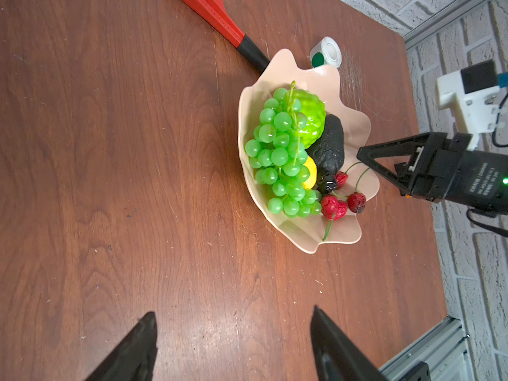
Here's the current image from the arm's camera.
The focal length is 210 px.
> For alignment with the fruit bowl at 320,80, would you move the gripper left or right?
Right, as far as I can tell.
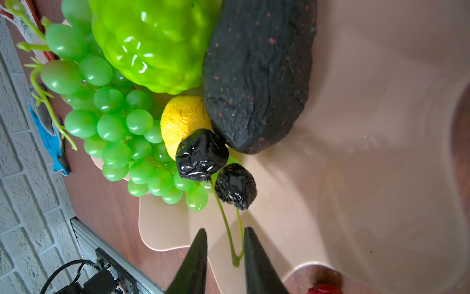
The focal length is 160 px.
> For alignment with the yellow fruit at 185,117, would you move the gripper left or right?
Left, as far as I can tell.
